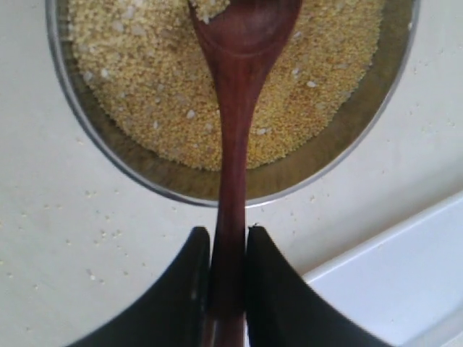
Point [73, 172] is zero centimetres above the work surface.
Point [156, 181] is six centimetres above the work surface.
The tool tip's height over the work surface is nine centimetres.
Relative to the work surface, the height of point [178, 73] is four centimetres.
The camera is eighteen centimetres above the work surface.
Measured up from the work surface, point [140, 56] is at four centimetres.
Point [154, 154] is four centimetres above the work surface.
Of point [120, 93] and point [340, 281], point [340, 281] is lower.
